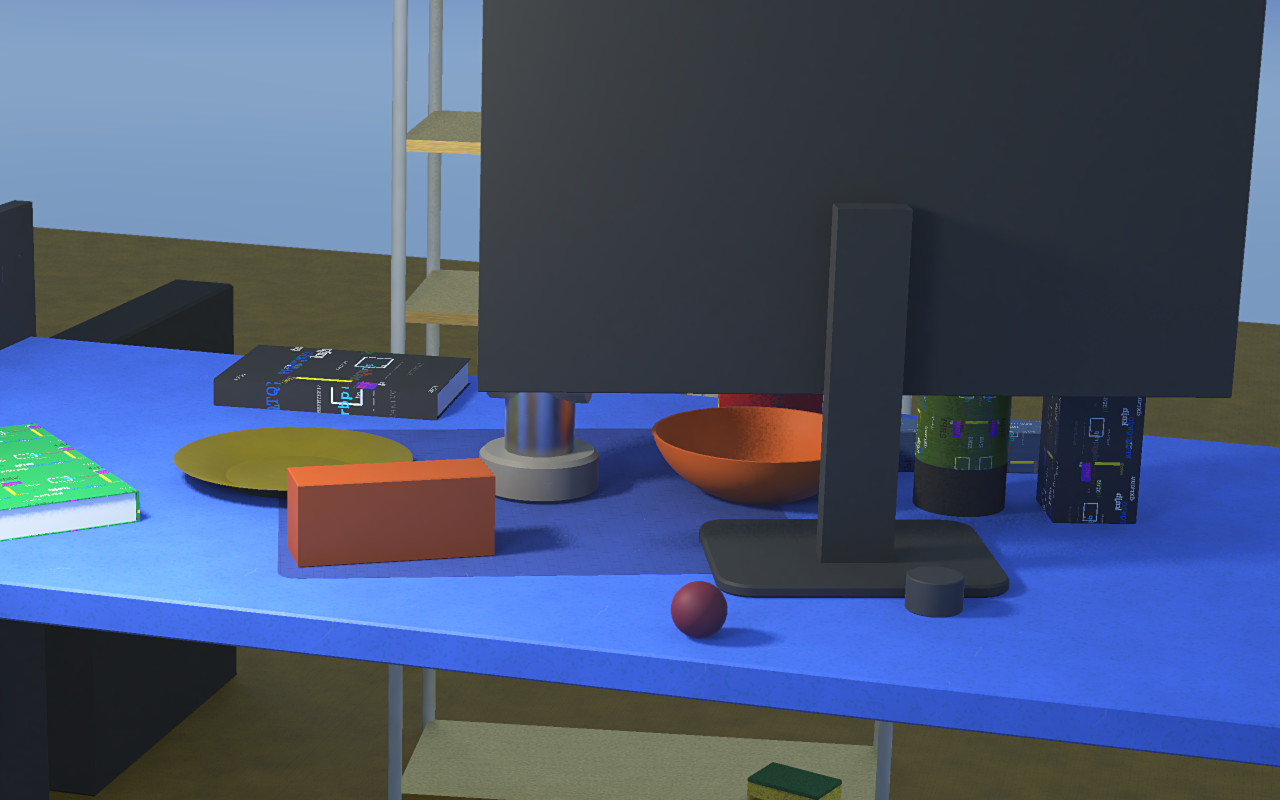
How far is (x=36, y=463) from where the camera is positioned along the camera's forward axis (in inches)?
82.51

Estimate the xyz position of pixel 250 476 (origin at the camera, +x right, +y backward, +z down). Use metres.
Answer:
(-0.323, -2.154, 0.064)

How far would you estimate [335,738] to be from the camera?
11.759 ft

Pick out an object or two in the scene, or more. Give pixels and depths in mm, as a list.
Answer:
- ball (699, 609): 1788 mm
- bowl (746, 443): 2234 mm

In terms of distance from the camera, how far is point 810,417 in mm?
2231

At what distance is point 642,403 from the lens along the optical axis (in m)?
2.449

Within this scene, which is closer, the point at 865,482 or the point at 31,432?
the point at 865,482

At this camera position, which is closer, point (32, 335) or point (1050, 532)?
point (1050, 532)

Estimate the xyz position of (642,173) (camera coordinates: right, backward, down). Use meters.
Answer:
(0.002, -1.893, -0.165)

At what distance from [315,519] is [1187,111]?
0.713 m

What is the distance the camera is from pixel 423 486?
76.62 inches

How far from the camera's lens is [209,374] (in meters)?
2.509

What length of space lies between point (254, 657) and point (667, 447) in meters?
1.902

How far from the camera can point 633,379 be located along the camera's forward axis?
1931 millimetres

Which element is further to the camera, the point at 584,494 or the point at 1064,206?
the point at 584,494

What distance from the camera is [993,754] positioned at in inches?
141.69

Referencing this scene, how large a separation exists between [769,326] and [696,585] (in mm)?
233

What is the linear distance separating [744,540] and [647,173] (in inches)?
11.95
